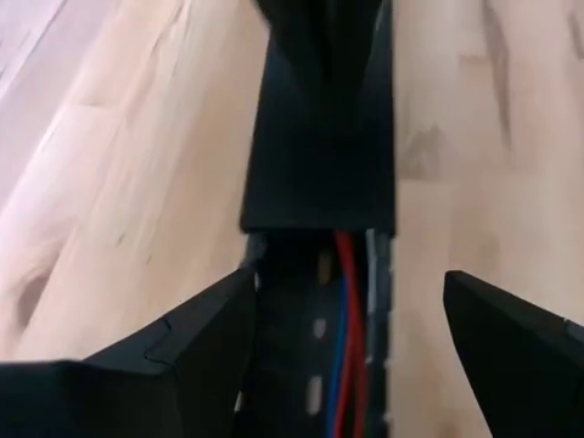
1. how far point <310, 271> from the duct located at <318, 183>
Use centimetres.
4 cm
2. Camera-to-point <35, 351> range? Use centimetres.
Roughly 17 cm from the viewpoint.
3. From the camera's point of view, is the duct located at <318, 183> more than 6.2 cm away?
Yes.
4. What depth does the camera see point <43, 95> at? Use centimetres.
I'd say 24 cm.
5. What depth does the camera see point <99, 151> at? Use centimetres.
Its depth is about 21 cm.
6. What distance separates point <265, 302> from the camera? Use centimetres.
15 cm from the camera.
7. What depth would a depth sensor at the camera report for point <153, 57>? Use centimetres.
Around 24 cm.
